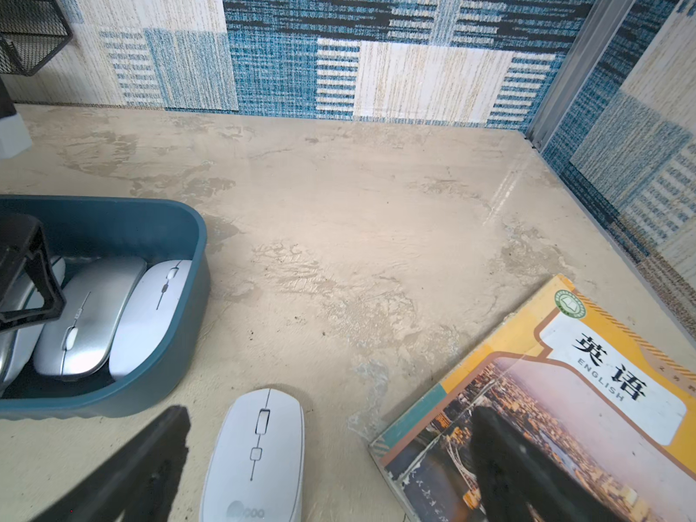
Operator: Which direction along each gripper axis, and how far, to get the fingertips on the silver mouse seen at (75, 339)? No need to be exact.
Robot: Left: 19 cm / down: 6 cm / forward: 11 cm.
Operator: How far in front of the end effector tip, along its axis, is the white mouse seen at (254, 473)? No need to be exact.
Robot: Approx. 4 cm.
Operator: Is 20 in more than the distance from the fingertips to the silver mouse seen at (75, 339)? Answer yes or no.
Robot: Yes.
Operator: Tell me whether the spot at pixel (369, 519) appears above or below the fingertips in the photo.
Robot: Below.
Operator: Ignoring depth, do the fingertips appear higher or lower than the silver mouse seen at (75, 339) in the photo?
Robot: Lower.
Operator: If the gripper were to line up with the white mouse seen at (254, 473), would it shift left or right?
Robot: Left.
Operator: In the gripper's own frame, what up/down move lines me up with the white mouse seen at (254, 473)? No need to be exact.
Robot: Down: 10 cm.
